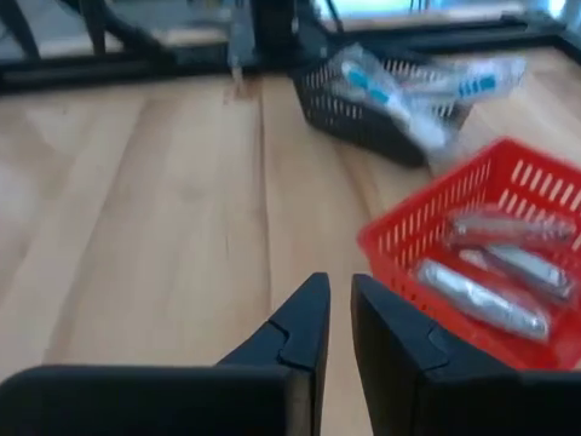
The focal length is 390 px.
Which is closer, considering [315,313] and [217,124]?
[315,313]

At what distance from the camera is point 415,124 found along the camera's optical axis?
27.5 cm

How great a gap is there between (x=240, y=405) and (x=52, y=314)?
0.903 ft

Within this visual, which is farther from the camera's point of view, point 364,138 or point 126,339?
point 364,138

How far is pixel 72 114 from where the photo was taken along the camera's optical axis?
0.454m

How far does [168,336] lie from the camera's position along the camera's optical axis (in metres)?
0.242

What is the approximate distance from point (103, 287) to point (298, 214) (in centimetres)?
14.7

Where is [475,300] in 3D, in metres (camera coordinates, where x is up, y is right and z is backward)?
(-0.049, 0.110, -0.227)

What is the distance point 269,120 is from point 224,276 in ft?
0.668

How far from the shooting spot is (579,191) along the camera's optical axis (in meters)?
0.243

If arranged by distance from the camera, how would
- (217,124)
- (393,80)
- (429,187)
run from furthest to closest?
(217,124), (393,80), (429,187)

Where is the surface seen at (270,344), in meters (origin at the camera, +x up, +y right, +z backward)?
(-0.021, -0.003, -0.066)

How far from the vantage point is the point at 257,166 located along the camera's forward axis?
35.9 cm

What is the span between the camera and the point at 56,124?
1.446ft

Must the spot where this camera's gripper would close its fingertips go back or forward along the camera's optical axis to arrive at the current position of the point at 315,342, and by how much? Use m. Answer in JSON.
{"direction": "back", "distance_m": 0.042}

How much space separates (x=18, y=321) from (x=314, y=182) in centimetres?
23.1

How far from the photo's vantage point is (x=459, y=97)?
0.308 m

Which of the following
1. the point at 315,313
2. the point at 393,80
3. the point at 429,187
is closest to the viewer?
the point at 315,313

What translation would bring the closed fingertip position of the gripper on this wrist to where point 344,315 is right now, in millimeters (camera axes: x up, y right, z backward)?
(-41, 18, -134)

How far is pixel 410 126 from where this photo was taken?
27.8 cm

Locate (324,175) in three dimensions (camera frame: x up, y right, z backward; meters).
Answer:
(0.037, 0.031, -0.344)

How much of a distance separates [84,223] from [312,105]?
0.222m

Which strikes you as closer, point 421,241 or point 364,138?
point 421,241

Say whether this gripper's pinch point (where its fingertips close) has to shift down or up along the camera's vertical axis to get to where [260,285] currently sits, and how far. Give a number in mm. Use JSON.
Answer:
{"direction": "down", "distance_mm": 26}

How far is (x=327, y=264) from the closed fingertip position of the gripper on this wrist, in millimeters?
165

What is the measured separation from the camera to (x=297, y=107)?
1.412ft

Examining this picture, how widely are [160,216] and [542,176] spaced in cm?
28.4
